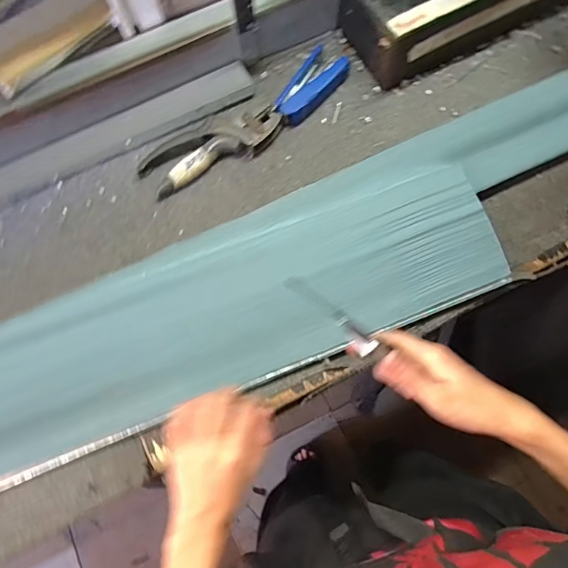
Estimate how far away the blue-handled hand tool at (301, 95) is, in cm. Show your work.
Opposite edges: (341, 56), (276, 135)
Real span across the line of sight ≈ 12.7 cm
Span in the image = √((341 - 276)² + (135 - 56)²) = 102 px
Focal length ≈ 450 px
Distance from the camera = focal length × real span / span in the image = 450 × 12.7 / 102 = 56.0 cm
